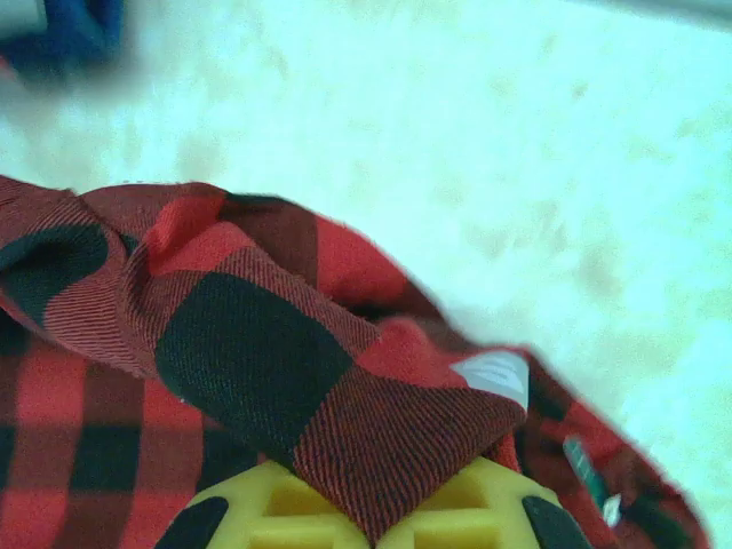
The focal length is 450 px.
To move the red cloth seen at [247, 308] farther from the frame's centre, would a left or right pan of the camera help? right
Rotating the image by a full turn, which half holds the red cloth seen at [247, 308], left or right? left
